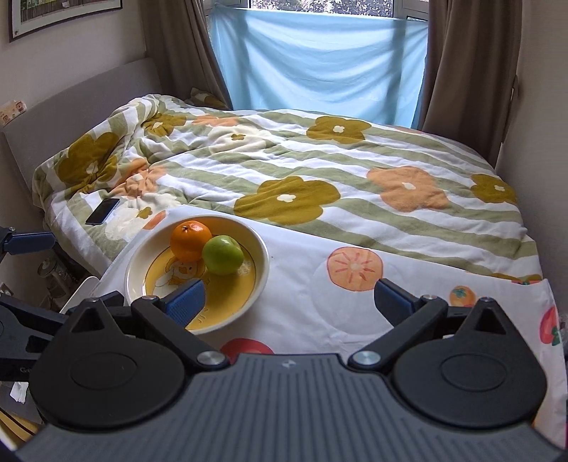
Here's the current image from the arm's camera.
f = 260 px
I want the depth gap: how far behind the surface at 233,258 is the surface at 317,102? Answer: 1.17 meters
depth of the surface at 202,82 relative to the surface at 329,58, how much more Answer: 0.24 meters
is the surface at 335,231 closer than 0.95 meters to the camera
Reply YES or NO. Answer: YES
